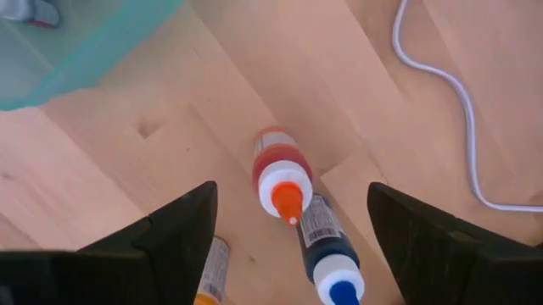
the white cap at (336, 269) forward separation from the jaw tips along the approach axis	2.7 centimeters
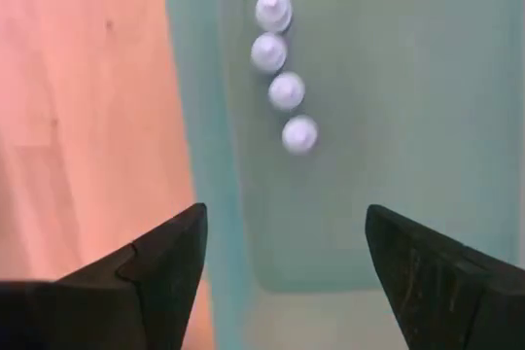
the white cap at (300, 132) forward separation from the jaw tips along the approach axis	5.9 centimeters
